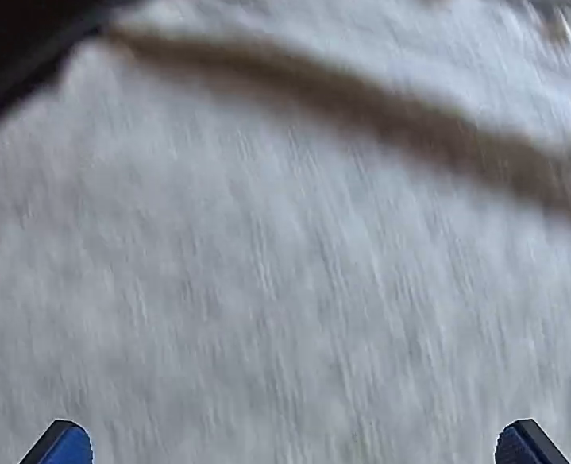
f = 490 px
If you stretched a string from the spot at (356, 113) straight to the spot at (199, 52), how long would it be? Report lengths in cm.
10.4 centimetres
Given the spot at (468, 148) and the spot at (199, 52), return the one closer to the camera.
the spot at (468, 148)
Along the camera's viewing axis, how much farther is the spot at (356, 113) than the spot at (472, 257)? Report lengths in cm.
6.0 centimetres
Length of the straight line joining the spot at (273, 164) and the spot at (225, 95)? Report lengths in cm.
6.2 centimetres
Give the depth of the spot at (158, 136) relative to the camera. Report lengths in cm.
22.8 centimetres
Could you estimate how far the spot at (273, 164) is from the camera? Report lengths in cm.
21.4 centimetres
